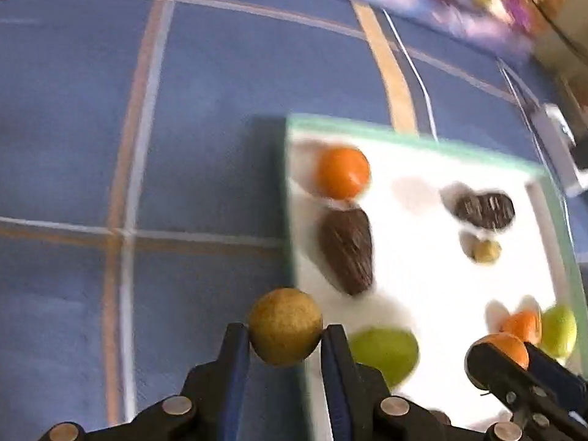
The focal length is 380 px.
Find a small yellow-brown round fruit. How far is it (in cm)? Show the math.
Position in the image: (286, 316)
Opposite edges: (280, 288), (291, 364)
Size in the image = sqrt((291 - 280)^2 + (364 - 288)^2) = 77 px
Actual size ≈ 2.5 cm
Distance = focal length * actual size / size in the image = 380 * 2.5 / 77 = 12.3 cm
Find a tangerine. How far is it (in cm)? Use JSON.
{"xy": [343, 167], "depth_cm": 22.4}
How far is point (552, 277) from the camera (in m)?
0.30
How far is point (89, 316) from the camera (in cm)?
17.9
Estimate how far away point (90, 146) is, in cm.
21.1
